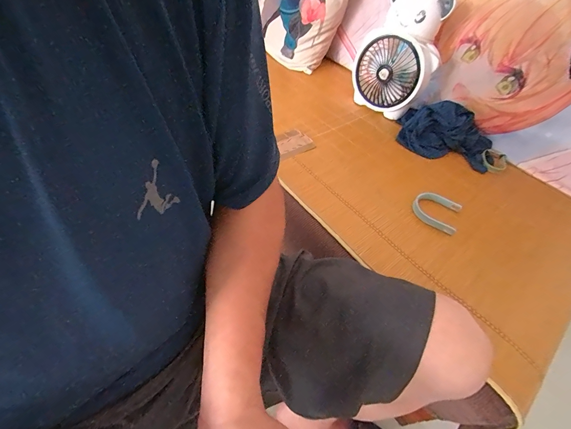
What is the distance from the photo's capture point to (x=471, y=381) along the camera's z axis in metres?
0.313

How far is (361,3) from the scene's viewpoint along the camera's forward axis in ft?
3.122

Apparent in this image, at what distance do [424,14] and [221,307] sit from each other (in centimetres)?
81.2

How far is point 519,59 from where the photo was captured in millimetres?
688

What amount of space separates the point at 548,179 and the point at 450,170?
0.241m

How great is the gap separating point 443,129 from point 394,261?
479mm

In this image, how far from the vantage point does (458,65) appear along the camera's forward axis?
81.0cm

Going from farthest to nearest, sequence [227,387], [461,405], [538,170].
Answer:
1. [538,170]
2. [461,405]
3. [227,387]

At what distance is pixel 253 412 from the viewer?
236mm

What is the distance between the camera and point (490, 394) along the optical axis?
16.12 inches

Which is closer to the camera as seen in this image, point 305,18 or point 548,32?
point 548,32

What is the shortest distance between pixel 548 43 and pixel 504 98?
130 mm

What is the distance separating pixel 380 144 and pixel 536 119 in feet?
1.195

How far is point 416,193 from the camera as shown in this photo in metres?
0.667

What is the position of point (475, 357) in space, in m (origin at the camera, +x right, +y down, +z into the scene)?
(0.206, 0.155, 0.310)

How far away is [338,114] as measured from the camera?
893 mm

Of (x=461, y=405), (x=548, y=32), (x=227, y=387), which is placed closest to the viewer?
(x=227, y=387)

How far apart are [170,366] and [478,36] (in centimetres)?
98.8

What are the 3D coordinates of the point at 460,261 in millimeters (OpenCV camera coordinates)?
(351, 94, 573)

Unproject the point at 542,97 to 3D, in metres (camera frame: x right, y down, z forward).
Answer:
(0.602, -0.274, 0.670)

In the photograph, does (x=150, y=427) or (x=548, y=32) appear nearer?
(x=150, y=427)

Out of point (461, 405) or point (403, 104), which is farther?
point (403, 104)

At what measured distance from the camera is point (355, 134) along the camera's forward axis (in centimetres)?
82.2
